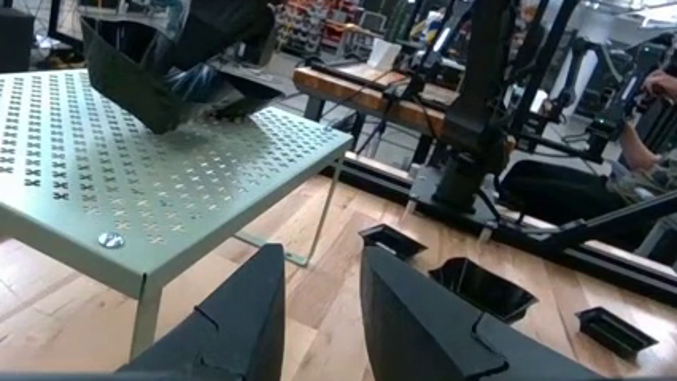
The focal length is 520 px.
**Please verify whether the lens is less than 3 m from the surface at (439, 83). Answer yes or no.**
yes

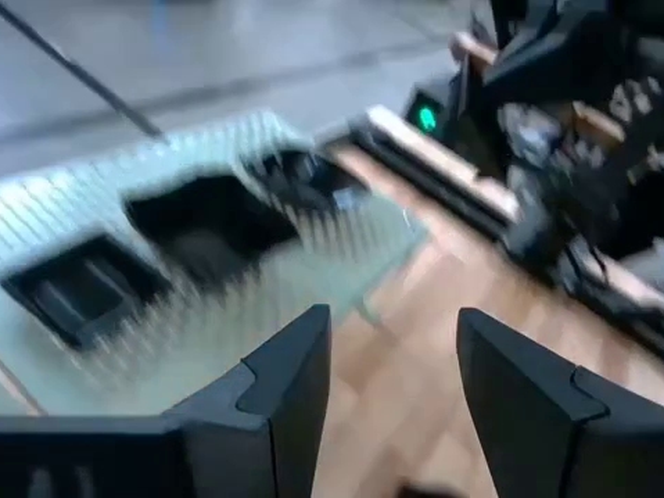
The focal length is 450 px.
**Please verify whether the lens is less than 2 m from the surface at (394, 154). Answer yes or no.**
yes

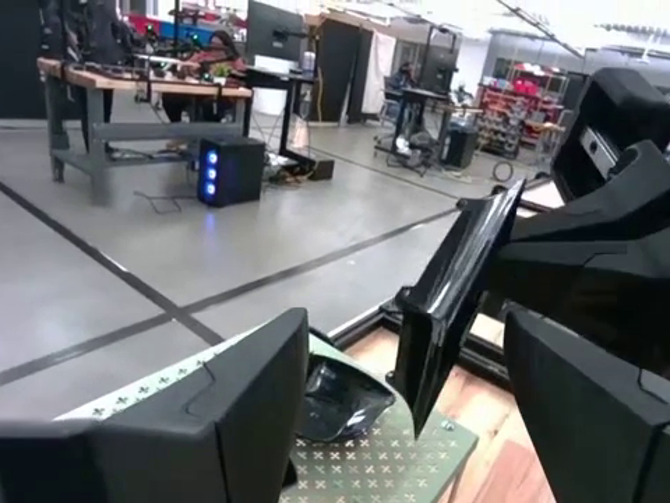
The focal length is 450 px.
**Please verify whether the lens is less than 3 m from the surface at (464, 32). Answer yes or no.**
no

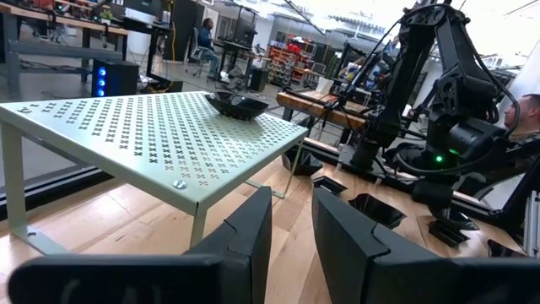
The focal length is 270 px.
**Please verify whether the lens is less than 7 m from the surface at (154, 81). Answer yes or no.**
yes

